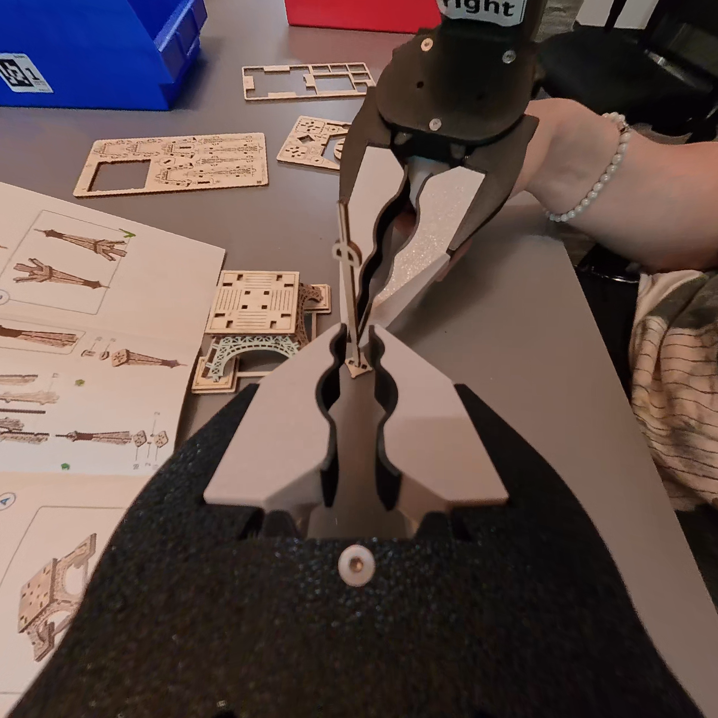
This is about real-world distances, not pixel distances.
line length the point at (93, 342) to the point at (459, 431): 0.203 metres
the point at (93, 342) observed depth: 0.172 metres
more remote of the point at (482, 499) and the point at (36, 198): the point at (36, 198)
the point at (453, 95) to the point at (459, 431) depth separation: 0.065 metres
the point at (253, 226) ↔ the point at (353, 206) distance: 0.136 metres
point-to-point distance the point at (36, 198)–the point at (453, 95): 0.257 metres
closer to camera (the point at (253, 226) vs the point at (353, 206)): the point at (353, 206)
